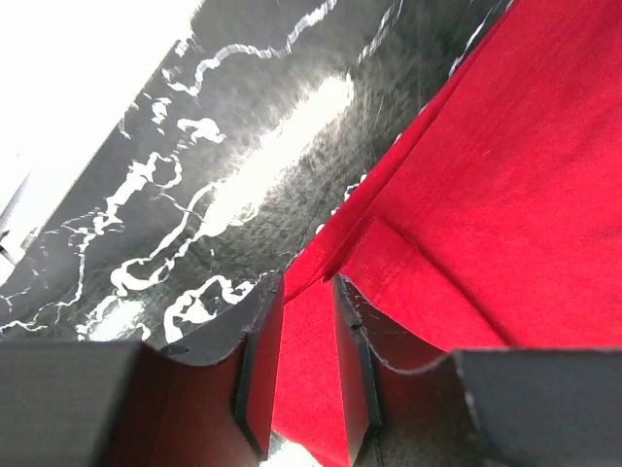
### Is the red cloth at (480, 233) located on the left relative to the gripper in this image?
No

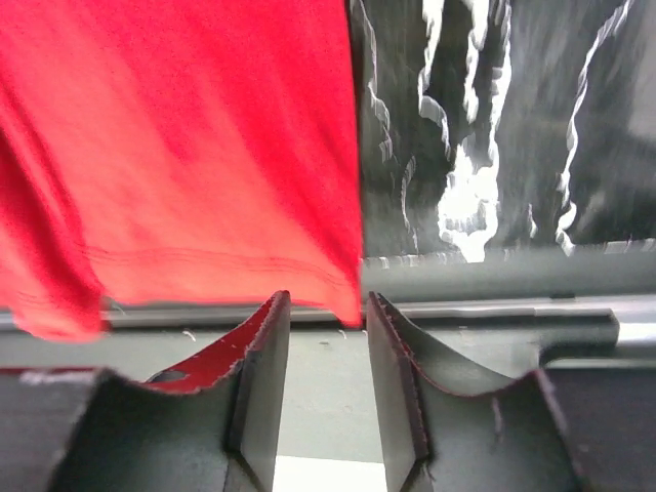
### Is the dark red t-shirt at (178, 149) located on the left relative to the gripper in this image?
Yes

